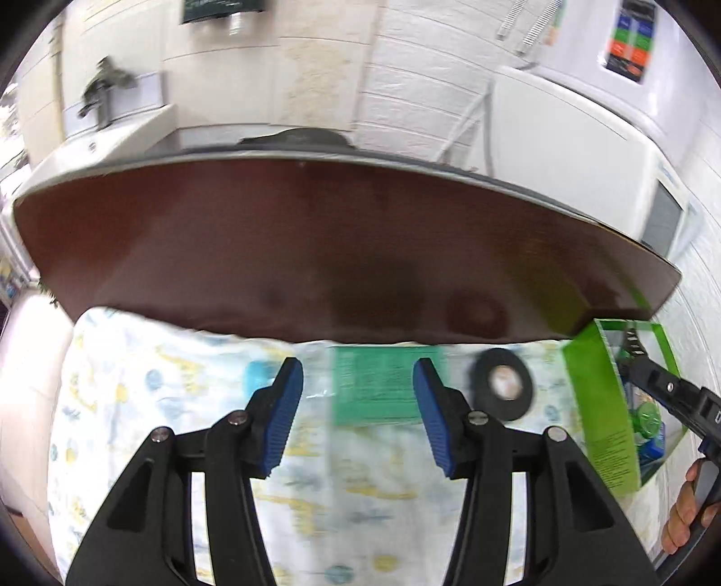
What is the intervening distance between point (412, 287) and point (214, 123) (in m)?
0.62

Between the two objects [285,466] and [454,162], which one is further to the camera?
[454,162]

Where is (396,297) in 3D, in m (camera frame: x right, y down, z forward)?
(0.023, 0.000, 0.194)

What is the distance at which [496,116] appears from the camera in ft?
1.39

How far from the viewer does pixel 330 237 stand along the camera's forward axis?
15.2 centimetres

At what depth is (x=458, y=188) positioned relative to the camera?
0.13 m

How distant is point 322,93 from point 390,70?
0.513 feet

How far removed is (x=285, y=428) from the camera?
0.281 ft

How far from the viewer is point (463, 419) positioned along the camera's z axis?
0.248ft

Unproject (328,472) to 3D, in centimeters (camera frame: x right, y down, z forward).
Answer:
(-2.7, 13.3, 17.9)

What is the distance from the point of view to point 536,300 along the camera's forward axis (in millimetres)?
209

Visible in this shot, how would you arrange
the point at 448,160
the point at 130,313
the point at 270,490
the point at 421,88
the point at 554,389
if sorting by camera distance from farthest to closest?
the point at 448,160
the point at 421,88
the point at 554,389
the point at 130,313
the point at 270,490

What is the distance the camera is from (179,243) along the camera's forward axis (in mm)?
143

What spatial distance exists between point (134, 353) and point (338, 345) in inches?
8.13

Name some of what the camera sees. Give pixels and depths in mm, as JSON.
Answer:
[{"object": "green label", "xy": [383, 383], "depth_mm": 170}, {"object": "black tape roll", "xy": [503, 383], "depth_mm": 229}, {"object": "patterned cloth", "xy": [360, 473], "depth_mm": 182}, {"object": "dark wooden tabletop", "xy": [338, 252], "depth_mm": 160}]

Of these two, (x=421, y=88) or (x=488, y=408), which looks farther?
(x=421, y=88)

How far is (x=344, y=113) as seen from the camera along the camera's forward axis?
1.713 feet

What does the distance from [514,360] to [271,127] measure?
0.64m
